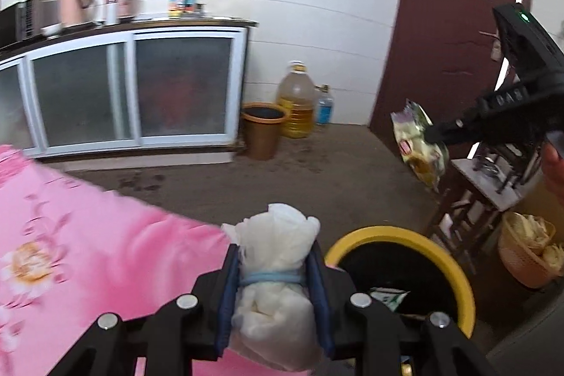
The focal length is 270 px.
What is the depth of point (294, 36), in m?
1.593
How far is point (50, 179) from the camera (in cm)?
35.2
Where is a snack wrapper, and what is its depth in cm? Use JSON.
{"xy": [420, 147], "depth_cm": 21.6}
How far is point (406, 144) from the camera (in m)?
0.225
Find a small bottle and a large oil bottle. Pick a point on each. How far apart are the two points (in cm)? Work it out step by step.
Small bottle: pixel (325, 105), depth ≈ 181.8 cm
Large oil bottle: pixel (296, 98), depth ≈ 165.0 cm
Offset in the image plane ≈ 21.8 cm
Depth offset = 181.8 − 165.0 = 16.8 cm
Distance = √(offset in the image plane² + depth offset²) = √(21.8² + 16.8²) = 27.5 cm
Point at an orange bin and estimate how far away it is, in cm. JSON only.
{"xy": [261, 129], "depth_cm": 138.2}
